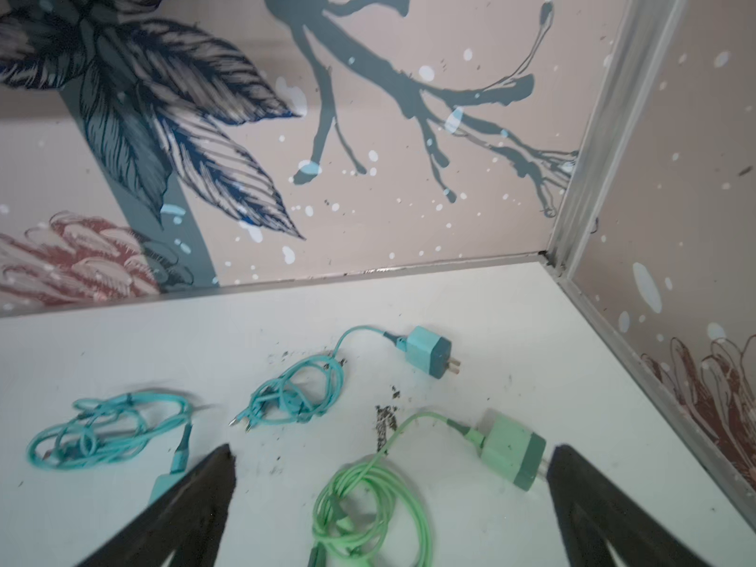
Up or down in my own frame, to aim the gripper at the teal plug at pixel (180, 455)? Down.
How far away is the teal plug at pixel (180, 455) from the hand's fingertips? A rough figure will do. 27 cm.
